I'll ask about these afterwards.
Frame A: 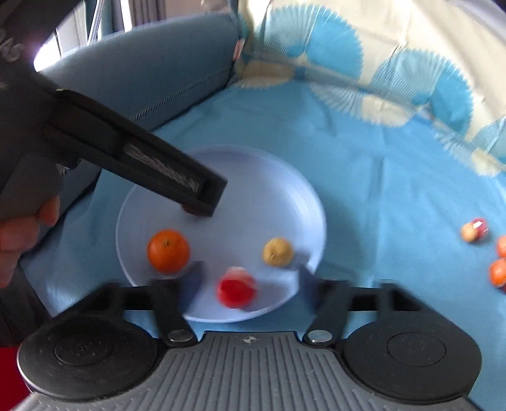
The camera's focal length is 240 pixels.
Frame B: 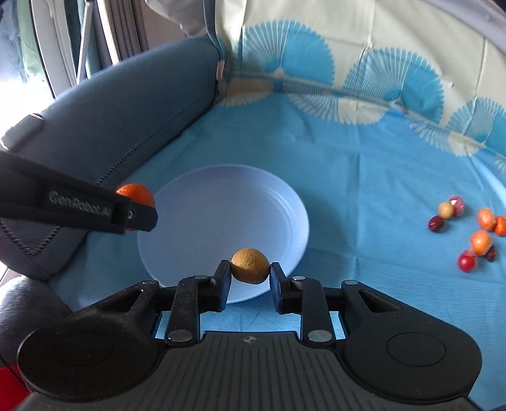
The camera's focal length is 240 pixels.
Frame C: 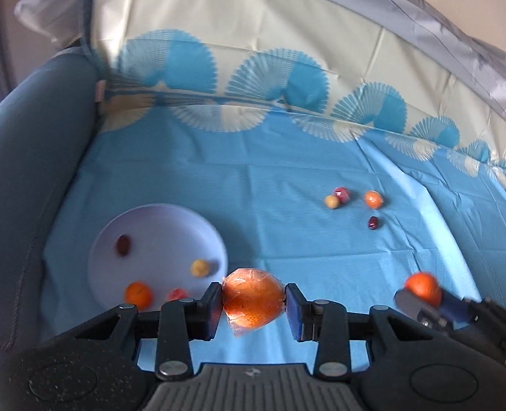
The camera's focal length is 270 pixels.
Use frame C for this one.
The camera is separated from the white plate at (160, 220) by 16 inches.
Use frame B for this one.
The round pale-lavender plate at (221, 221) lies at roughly 11 inches from the camera.
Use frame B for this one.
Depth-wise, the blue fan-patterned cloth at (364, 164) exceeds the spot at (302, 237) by 5 inches.
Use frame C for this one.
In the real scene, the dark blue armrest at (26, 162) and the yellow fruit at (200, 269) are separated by 13 inches, point to point.
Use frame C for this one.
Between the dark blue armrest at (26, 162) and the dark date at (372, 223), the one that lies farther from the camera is the dark date.
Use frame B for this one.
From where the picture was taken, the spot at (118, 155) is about 13 inches away.
